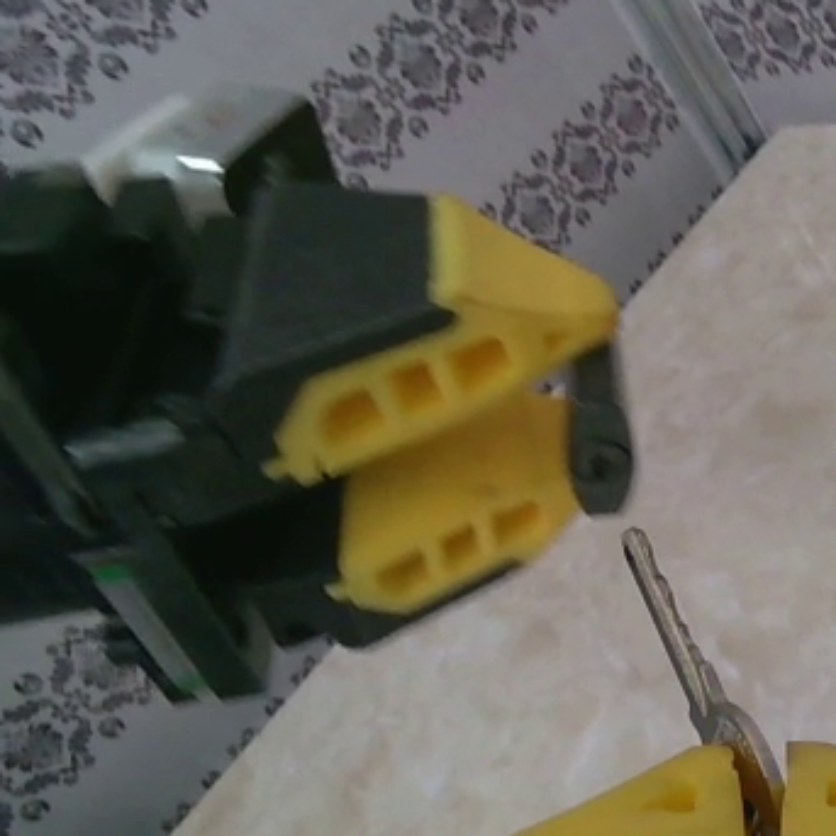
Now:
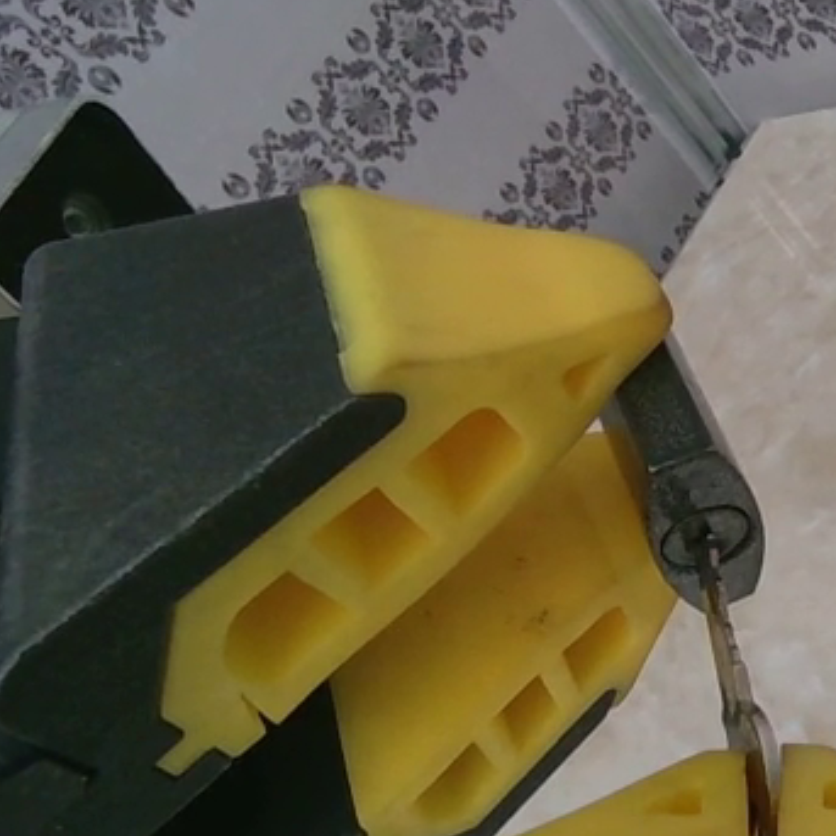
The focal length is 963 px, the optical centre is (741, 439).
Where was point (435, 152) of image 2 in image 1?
[476, 112]
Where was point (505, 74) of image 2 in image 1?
[551, 52]
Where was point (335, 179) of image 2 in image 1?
[383, 123]
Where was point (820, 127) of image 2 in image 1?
[829, 139]
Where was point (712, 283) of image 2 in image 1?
[710, 265]
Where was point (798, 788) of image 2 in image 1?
on the gripper
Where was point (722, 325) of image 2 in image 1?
[712, 301]
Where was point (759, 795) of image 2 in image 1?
on the gripper
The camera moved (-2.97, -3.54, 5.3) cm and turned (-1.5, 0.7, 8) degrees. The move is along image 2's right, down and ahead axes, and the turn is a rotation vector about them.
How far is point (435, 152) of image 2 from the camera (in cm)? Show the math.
Same point in image 1: (476, 112)
Lens distortion: small
With the camera's turn undone = (476, 112) rotated by (1.5, -0.7, -8) degrees = (416, 124)
Disparity in y = 124 - 152 = -28 px
Pixels from centre = 124 - 439 = -315 px
Depth = (focal length * move down - pixels from centre * move ahead) / disparity = (963 * (-3.54) - (-315) * 5.3) / (-28) = (-3409.02 - (-1669.5)) / (-28) = -1739.52 / (-28) = 62.1 cm
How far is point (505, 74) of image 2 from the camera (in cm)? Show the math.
Same point in image 1: (551, 52)
Lens distortion: small
With the camera's turn undone = (551, 52) rotated by (1.5, -0.7, -8) degrees = (482, 53)
Disparity in x = 482 - 505 = -23 px
Pixels from centre = 482 - 741 = -259 px
Depth = (focal length * move right - pixels from centre * move ahead) / disparity = (963 * (-2.97) - (-259) * 5.3) / (-23) = (-2860.11 - (-1372.7)) / (-23) = -1487.41 / (-23) = 64.7 cm
